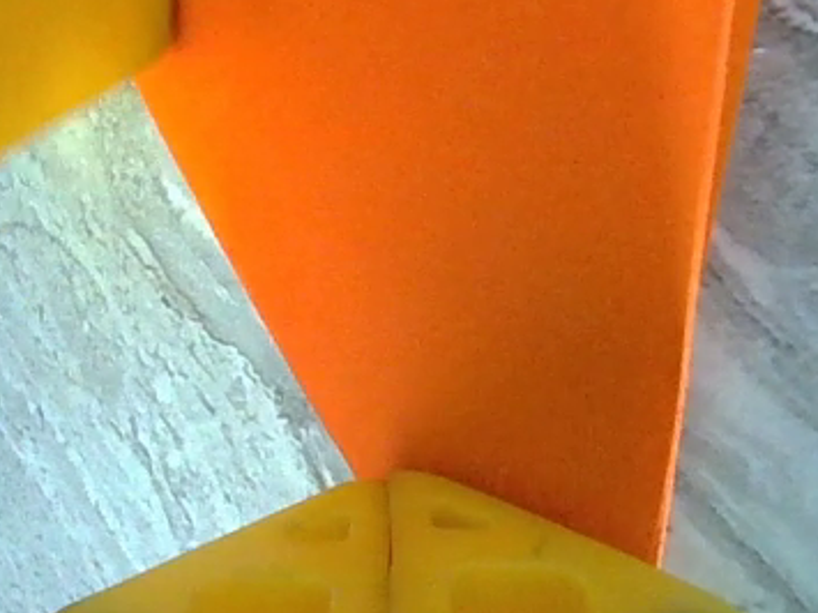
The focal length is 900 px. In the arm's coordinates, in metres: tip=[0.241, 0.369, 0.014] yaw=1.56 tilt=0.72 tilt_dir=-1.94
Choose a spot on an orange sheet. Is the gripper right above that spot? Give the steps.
Orange sheet: pixel (438, 91)
Going straight down, the gripper lands at: (405, 515)
Offset right in the picture: about 0.008 m
Offset up in the picture: about 0.045 m
Picture right, in the arm's axes = (cos(yaw), sin(yaw)) = (cos(1.56), sin(1.56)) = (0.011, 1.000)
Picture up, in the arm's axes = (-sin(yaw), cos(yaw)) = (-1.000, 0.011)
Move = offset right * picture right + offset up * picture up = 0.008 * (0.011, 1.000) + 0.045 * (-1.000, 0.011) = (-0.045, 0.008) m
Target = tip + move = (0.241, 0.369) + (-0.045, 0.008) = (0.196, 0.377) m
Distance to move = sqrt((-0.045)^2 + 0.008^2) = 0.046 m
Lined up (within 0.02 m)? 0.046 >= 0.02, so no
